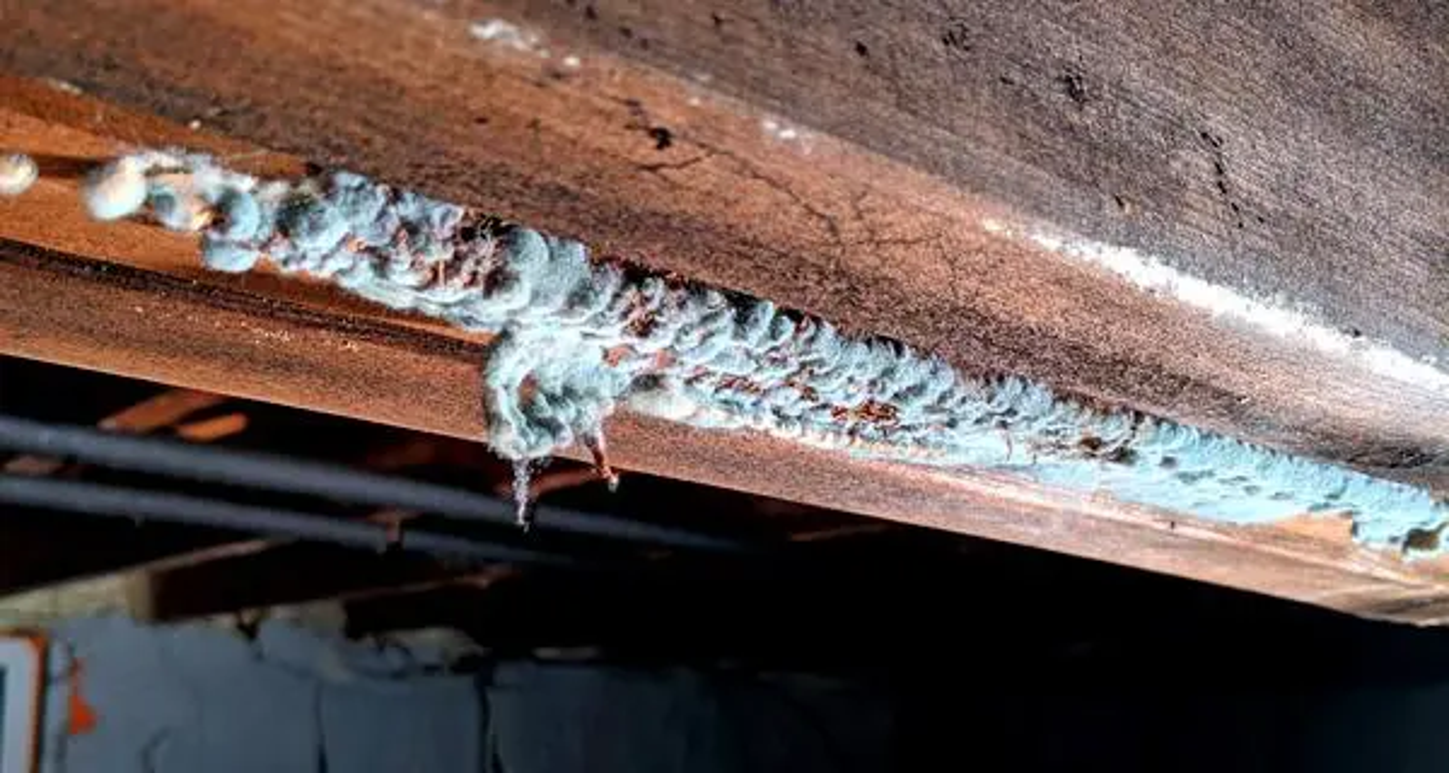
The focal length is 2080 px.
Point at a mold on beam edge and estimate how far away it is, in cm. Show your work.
Location: (720, 353)
Endpoints: (83, 189), (1435, 547)
Apparent size = √((1435 − 83)² + (547 − 189)²) = 1399 px
Actual size ≈ 38.0 cm
Distance = focal length × actual size ÷ apparent size = 2080 × 38.0 ÷ 1399 = 56.5 cm
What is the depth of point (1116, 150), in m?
0.524
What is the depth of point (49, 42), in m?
0.414
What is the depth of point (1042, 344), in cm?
56.8
